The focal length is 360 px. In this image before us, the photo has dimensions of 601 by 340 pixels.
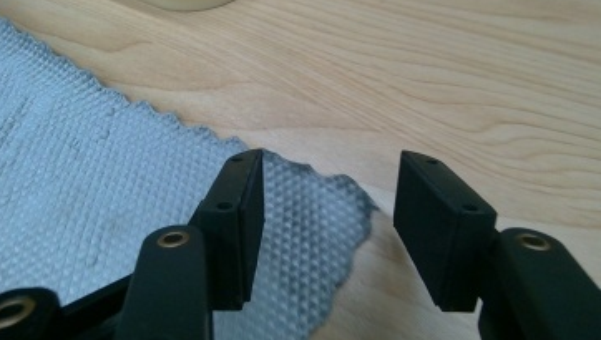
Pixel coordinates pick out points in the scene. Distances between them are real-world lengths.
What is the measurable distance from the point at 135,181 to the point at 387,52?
4.39 inches

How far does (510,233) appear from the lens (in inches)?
2.70

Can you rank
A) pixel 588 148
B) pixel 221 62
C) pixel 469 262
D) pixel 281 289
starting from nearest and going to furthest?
pixel 469 262, pixel 281 289, pixel 588 148, pixel 221 62

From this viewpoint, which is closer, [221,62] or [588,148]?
[588,148]

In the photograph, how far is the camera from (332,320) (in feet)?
0.330

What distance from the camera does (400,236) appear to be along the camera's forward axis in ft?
0.363

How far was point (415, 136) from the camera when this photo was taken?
0.428 feet

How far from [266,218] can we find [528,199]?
0.085 meters

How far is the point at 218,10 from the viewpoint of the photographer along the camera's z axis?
169 millimetres

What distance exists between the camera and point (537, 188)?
0.119 meters

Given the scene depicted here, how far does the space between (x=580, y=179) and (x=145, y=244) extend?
0.438 feet

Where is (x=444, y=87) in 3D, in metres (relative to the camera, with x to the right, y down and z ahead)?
(0.057, -0.033, 0.141)

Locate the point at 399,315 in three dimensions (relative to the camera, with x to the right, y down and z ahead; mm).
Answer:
(28, 41, 101)

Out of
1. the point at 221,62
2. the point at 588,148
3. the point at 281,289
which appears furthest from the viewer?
the point at 221,62

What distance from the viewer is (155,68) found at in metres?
0.152

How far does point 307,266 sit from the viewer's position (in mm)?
106

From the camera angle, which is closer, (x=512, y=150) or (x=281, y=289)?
(x=281, y=289)

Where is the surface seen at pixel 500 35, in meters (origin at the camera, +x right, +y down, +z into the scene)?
(0.087, -0.058, 0.155)

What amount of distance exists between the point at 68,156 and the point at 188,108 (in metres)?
0.046

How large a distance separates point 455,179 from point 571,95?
0.095 metres

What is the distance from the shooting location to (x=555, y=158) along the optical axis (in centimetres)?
12.4

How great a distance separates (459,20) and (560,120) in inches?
2.43

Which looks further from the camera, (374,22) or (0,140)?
(374,22)
